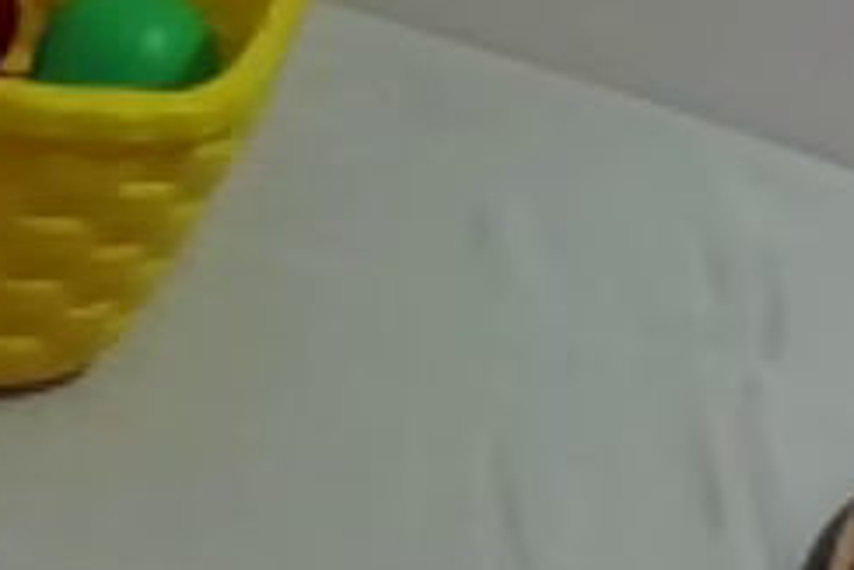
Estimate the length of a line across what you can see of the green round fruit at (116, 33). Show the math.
Real size ~ 5.8 cm
Opposite edges: (43, 33), (215, 33)
Apparent size = 215 - 43 = 172 px
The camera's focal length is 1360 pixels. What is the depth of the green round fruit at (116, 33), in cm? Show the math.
Distance = focal length * real size / apparent size = 1360 * 5.8 / 172 = 45.9 cm
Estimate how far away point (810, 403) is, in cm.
48.5
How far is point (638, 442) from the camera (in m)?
0.44
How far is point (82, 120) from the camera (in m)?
0.31
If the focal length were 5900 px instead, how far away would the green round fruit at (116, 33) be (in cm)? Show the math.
Distance = focal length * real size / apparent size = 5900 * 5.8 / 172 = 199.0 cm
